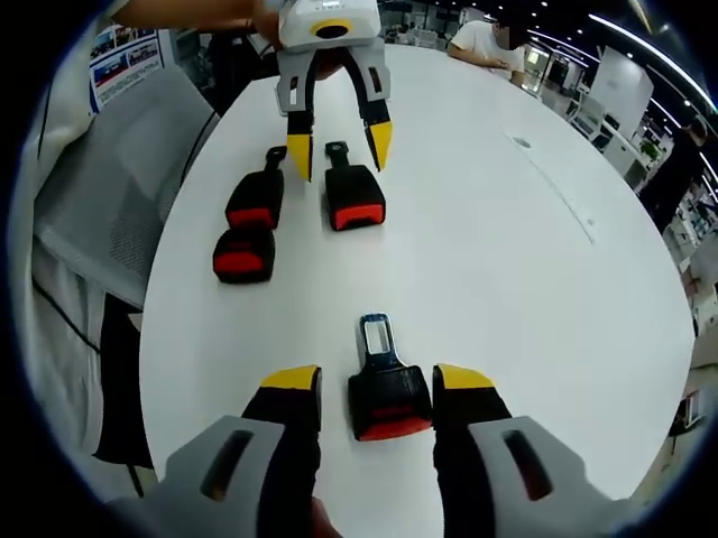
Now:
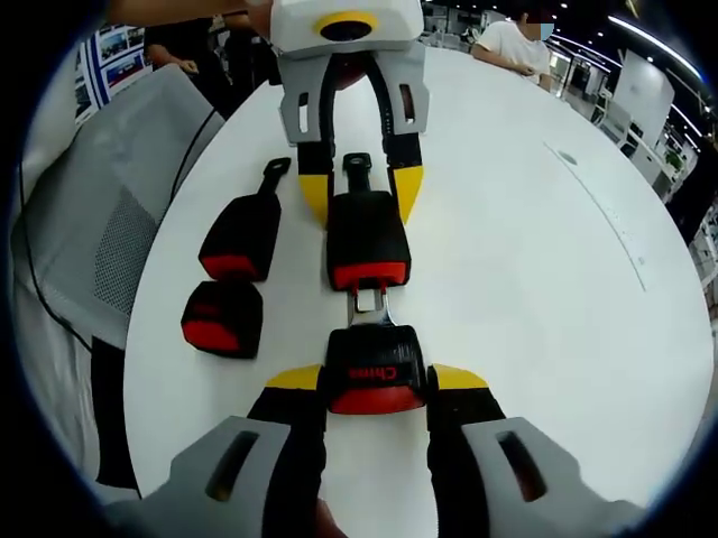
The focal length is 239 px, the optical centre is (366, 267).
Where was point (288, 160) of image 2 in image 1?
[285, 147]
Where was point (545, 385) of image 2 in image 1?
[497, 304]
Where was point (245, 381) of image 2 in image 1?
[261, 302]
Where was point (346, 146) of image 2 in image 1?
[327, 135]
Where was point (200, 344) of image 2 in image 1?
[228, 271]
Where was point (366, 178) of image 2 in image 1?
[345, 158]
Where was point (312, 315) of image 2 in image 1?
[312, 251]
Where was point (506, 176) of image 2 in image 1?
[463, 157]
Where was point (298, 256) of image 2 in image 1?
[300, 213]
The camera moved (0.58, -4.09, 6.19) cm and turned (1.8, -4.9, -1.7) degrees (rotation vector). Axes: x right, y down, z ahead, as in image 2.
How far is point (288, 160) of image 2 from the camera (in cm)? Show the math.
In image 1: (285, 147)
Lens distortion: too large to triangulate
Estimated depth ≈ 22.6 cm
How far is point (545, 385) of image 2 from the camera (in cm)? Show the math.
In image 1: (497, 304)
Lens distortion: too large to triangulate
Estimated depth ≈ 11.8 cm
